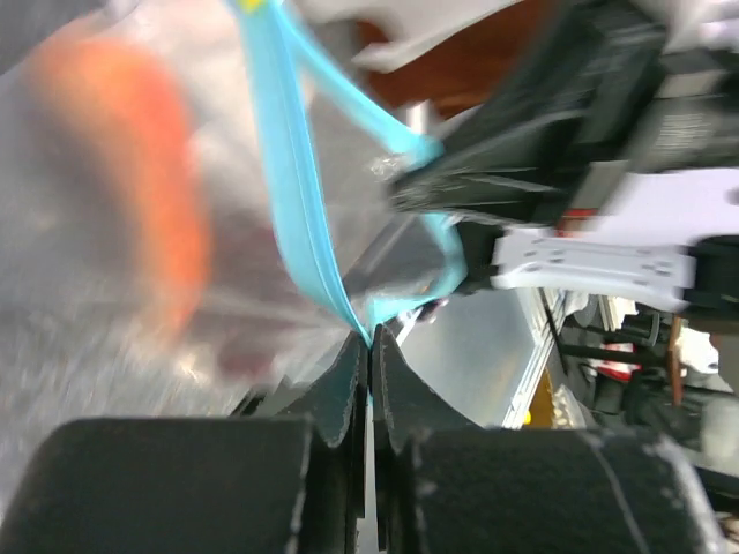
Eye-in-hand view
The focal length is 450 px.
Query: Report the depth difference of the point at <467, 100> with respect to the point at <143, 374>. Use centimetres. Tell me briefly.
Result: Just about 15.6 centimeters.
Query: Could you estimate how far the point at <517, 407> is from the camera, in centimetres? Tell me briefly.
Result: That's 97.6 centimeters.
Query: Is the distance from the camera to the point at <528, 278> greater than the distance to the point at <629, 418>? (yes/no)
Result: No
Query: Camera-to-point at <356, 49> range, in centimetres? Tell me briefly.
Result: Approximately 56.2 centimeters.
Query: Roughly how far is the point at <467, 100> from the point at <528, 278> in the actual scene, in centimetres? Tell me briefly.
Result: About 22.2 centimeters, straight-line.
